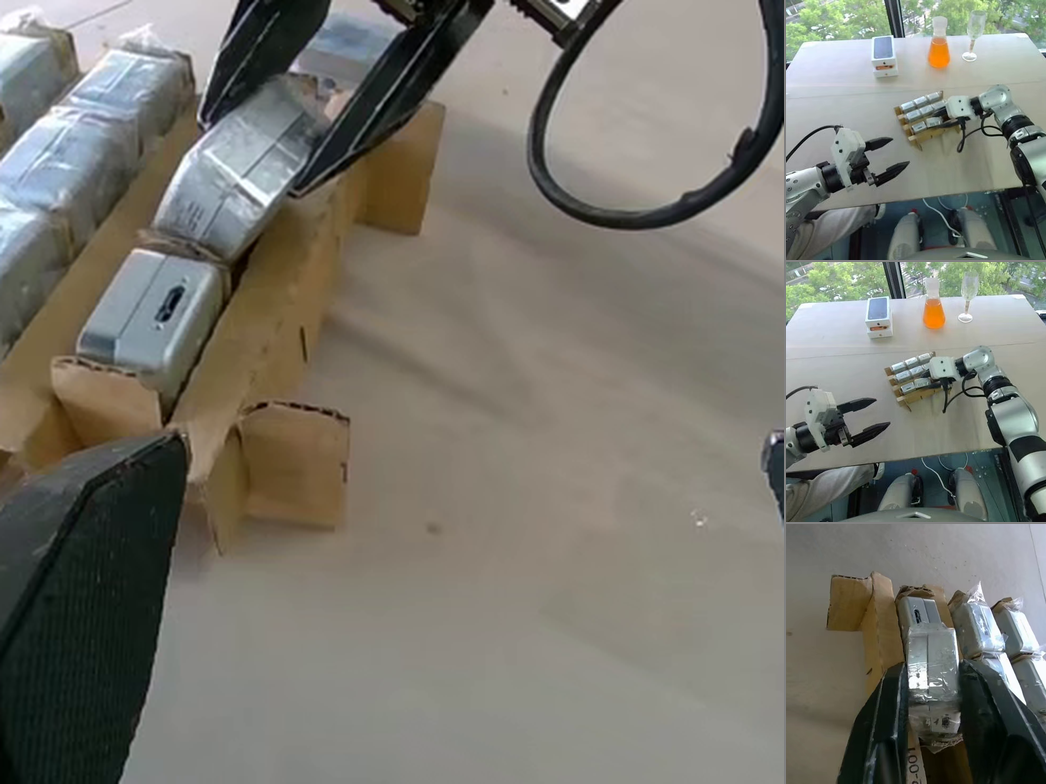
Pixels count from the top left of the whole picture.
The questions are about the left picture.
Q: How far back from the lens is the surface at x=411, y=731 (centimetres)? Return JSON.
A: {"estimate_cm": 17.5}
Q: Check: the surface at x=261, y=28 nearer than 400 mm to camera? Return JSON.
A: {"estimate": true}
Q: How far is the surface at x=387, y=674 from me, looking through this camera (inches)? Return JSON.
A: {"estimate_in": 7.2}
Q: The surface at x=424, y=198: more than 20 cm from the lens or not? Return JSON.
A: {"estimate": true}
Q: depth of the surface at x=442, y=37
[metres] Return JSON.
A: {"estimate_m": 0.222}
